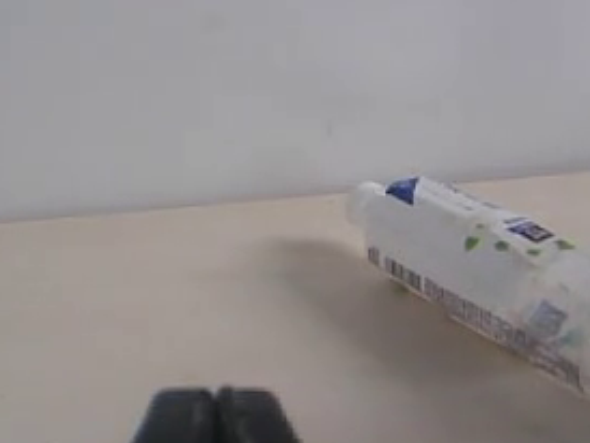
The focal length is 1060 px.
Input: Not the pixel distance, the real one: how far is the point at x=78, y=52 from the point at x=296, y=56 in cm? Roughly is fine.
Output: 14 cm
Input: depth from camera for the point at x=388, y=69
(in cm) Roughly is fine.
Output: 71 cm
Input: How much distance separates the camera from the point at x=78, y=52 in cm? Roughly is fine.
Output: 65 cm
